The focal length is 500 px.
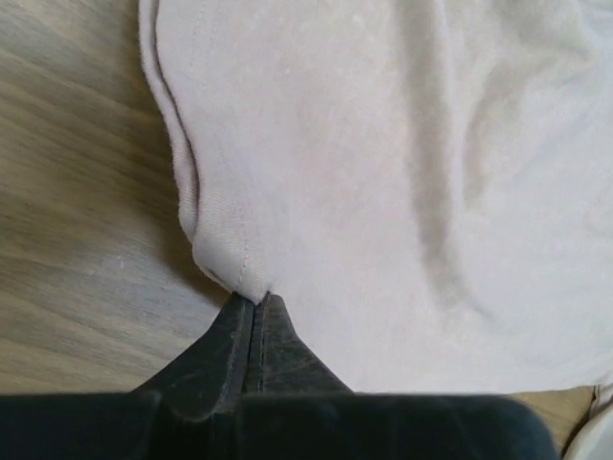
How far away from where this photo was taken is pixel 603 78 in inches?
10.61

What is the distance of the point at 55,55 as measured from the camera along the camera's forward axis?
0.151m

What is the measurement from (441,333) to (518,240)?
68 mm

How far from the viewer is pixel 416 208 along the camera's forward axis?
238mm

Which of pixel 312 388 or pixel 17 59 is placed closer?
pixel 312 388

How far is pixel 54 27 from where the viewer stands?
14.9cm

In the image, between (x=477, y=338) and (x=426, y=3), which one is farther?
(x=477, y=338)

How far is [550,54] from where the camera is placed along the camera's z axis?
0.238 meters

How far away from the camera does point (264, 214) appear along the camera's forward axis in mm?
195

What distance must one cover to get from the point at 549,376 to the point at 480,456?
35.9 cm

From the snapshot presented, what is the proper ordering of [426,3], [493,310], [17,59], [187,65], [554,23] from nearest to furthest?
[17,59], [187,65], [426,3], [554,23], [493,310]

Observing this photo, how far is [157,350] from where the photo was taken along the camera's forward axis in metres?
0.197

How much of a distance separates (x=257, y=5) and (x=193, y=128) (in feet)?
0.162

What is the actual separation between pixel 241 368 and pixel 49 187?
109 mm

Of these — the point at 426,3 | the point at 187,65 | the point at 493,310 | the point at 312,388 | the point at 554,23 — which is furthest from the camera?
the point at 493,310

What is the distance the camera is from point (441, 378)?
0.949 ft

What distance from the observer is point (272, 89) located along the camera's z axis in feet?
0.620

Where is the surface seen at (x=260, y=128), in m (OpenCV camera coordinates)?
(-0.017, -0.038, 0.191)

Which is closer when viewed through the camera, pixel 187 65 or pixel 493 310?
pixel 187 65

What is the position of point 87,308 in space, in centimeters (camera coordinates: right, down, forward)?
(-8.0, 2.9, 17.8)

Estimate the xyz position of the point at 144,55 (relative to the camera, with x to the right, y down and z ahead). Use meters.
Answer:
(-0.052, -0.056, 0.160)

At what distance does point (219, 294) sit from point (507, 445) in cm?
18.0

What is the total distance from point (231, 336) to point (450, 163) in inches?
6.29
